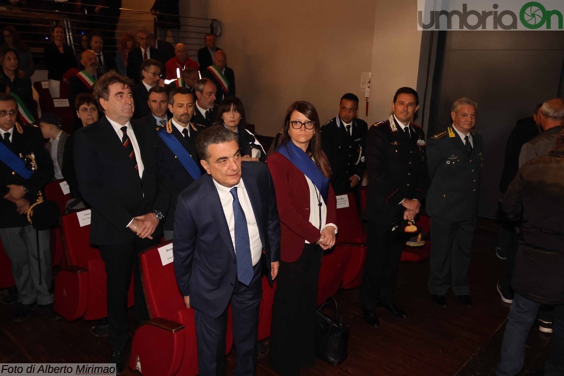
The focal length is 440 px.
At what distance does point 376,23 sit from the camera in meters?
5.78

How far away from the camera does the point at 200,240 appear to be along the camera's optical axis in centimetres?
216

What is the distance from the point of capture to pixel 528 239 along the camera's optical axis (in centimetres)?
247

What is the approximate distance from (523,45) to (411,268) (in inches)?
118

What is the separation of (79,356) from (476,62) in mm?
5314

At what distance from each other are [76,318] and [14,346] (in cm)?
42

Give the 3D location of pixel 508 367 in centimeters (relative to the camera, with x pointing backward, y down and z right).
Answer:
(-273, 111, 140)

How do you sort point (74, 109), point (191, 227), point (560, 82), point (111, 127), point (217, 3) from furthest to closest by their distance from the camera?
point (217, 3), point (74, 109), point (560, 82), point (111, 127), point (191, 227)

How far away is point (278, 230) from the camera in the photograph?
2410 mm

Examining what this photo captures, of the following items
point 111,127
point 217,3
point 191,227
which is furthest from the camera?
point 217,3

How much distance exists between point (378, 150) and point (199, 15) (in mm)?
7378

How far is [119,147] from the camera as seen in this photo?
2.60 m

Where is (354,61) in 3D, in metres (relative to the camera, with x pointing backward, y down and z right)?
(-6.80, -1.96, 1.12)

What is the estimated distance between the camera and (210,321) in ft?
7.33

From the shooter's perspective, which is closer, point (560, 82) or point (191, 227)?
point (191, 227)

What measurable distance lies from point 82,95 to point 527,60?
190 inches

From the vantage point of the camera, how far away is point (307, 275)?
2654 millimetres

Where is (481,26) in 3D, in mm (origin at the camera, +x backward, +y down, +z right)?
(-5402, -1984, 2457)

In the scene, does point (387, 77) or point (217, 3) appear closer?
point (387, 77)

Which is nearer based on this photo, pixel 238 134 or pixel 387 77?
pixel 238 134

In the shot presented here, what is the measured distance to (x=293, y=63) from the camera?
7.83 m

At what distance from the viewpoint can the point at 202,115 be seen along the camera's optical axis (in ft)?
14.5

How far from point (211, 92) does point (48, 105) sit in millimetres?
3585
